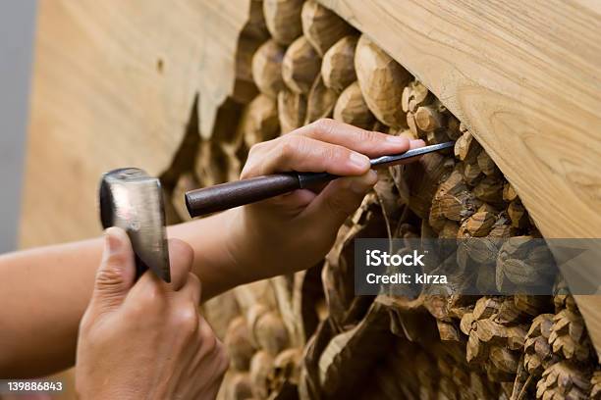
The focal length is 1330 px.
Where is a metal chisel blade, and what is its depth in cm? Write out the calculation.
Pixel: (409, 154)
Opposite edges: (371, 164), (454, 143)
Span in pixels = sqrt((454 - 371)**2 + (164 - 143)**2) = 86 px
Actual span ~ 6.0 cm
Depth = focal length * actual span / span in pixels = 1330 * 6.0 / 86 = 92.8 cm
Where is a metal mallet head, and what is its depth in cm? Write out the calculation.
Pixel: (137, 217)
Opposite edges: (117, 170), (166, 281)
Span in pixels = sqrt((166 - 117)**2 + (281 - 170)**2) = 121 px
Actual span ~ 8.3 cm
Depth = focal length * actual span / span in pixels = 1330 * 8.3 / 121 = 91.2 cm
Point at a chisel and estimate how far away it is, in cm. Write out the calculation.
Pixel: (276, 184)
Opposite edges: (186, 206), (453, 145)
Span in pixels = sqrt((453 - 186)**2 + (206 - 145)**2) = 274 px
Actual span ~ 18.8 cm
Depth = focal length * actual span / span in pixels = 1330 * 18.8 / 274 = 91.3 cm
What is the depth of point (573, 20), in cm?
83.0
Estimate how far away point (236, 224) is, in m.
1.09
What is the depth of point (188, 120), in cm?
129.4
